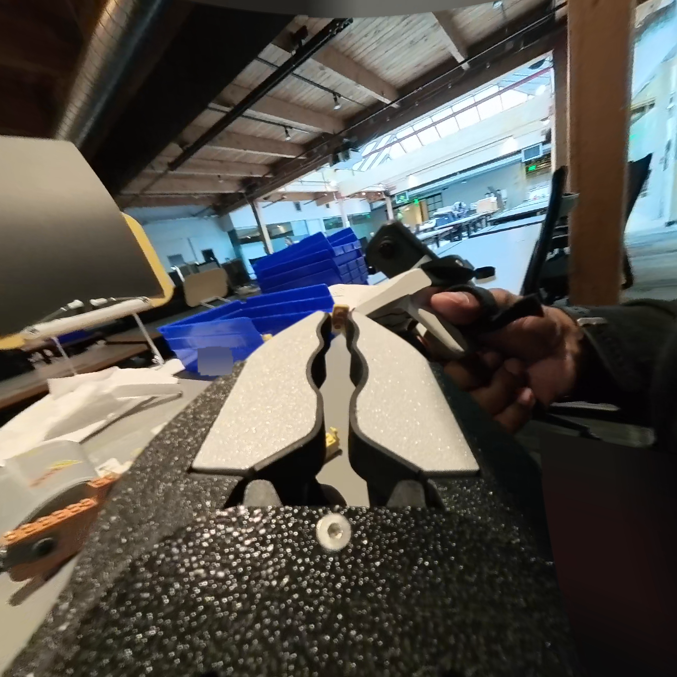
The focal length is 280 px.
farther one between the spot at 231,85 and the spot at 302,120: The spot at 302,120
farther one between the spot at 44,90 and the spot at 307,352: The spot at 44,90
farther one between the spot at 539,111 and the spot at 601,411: The spot at 539,111
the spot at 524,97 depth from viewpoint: 4.74 m
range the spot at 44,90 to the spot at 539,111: 6.88 m
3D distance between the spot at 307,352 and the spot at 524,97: 6.88 m
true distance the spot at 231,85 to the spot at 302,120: 1.40 m
